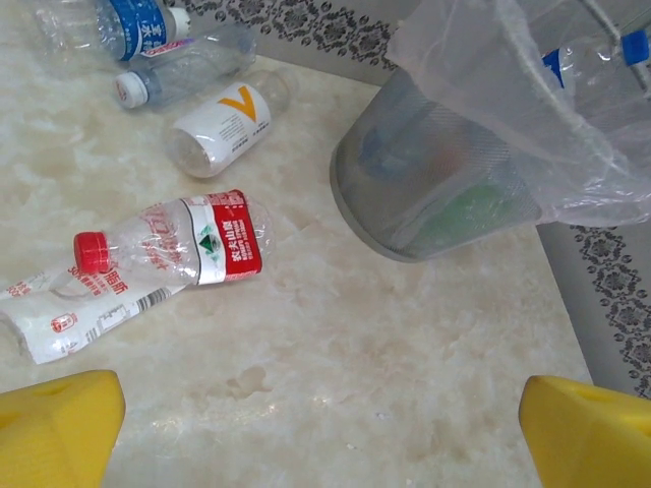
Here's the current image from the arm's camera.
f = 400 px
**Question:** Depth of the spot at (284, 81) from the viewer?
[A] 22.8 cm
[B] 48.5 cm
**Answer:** B

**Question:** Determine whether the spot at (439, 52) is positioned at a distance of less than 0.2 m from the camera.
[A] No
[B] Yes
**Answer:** A

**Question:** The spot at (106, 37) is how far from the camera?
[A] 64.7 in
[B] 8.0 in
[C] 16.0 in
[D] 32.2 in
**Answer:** C

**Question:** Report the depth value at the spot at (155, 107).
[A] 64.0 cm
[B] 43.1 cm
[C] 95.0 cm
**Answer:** B

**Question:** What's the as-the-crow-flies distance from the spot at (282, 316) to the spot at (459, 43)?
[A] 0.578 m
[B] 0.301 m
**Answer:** B

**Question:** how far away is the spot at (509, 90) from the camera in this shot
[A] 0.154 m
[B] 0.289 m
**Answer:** B

